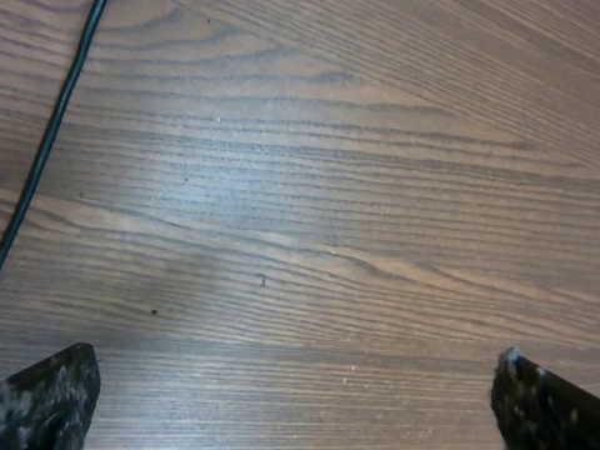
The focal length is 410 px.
Which one is more distant from the lens: the point at (59, 228) or the point at (480, 423)? The point at (480, 423).
Which one is more distant from the lens: the point at (33, 216) or the point at (551, 321)? The point at (551, 321).
Which one is more distant from the lens: the point at (210, 273) or the point at (574, 220)? The point at (574, 220).
What is the direct line distance between the point at (33, 216) and the point at (480, 423)? ~374 millimetres.
how far between the point at (551, 321) and the point at (210, 273) ~325 millimetres.
How far from the camera would you say the point at (228, 94) is? ~248 millimetres.
